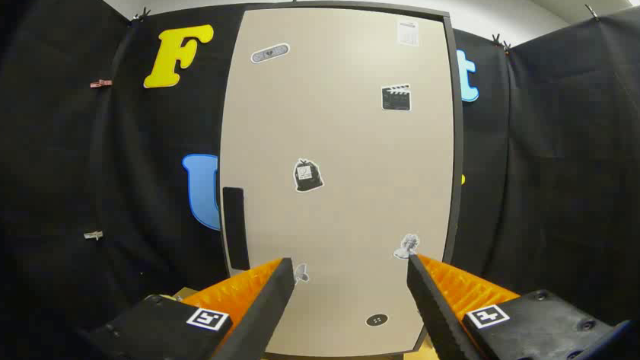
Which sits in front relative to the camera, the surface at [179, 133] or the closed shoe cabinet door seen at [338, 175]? The closed shoe cabinet door seen at [338, 175] is closer to the camera.
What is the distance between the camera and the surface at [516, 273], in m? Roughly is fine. 0.73 meters, roughly.
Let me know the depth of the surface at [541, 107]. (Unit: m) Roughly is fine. It's about 0.64 meters away.
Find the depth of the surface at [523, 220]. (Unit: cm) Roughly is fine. 74 centimeters.
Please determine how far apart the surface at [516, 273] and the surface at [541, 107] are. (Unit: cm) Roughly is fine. Looks like 79 centimeters.
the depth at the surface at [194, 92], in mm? Looks like 738 millimeters.
